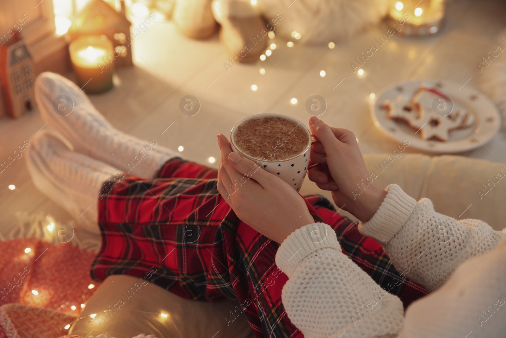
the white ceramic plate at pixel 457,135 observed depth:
1196 mm
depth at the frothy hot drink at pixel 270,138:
738 mm
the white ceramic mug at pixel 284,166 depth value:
720 mm
